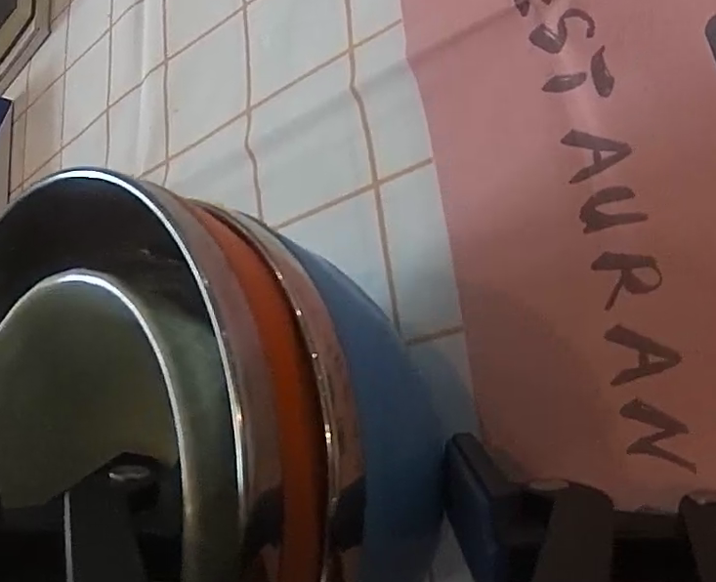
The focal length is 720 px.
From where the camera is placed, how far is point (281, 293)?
0.12 meters

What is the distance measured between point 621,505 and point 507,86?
109 millimetres

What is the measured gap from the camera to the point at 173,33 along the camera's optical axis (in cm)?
29.2

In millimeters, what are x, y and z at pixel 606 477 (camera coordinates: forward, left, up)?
(158, -57, -42)

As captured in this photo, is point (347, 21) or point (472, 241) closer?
point (472, 241)

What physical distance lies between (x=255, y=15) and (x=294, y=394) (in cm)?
19.2

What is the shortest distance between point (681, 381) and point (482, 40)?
10.5cm

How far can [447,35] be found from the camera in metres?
0.20

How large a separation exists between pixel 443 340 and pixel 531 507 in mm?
91

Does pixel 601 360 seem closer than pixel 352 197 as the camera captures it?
Yes

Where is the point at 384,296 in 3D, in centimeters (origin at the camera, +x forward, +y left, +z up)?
(20.5, -0.7, -0.1)

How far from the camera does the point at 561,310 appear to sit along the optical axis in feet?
0.56

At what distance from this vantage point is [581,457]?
0.16 m

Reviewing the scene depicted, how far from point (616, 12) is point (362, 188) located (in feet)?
0.29

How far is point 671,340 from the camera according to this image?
151 mm

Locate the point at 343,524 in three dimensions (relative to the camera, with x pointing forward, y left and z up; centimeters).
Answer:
(10.7, 0.2, -3.5)

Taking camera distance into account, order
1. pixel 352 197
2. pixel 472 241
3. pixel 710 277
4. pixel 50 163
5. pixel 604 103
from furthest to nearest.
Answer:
pixel 50 163 > pixel 352 197 > pixel 472 241 > pixel 604 103 > pixel 710 277

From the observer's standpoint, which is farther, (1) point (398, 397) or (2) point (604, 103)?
(2) point (604, 103)

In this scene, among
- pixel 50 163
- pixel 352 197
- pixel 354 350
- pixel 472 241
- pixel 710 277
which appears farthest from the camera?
pixel 50 163

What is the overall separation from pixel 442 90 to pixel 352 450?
0.400 feet

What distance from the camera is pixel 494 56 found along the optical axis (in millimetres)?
189

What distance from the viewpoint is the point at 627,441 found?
0.16 m

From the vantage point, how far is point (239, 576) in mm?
96
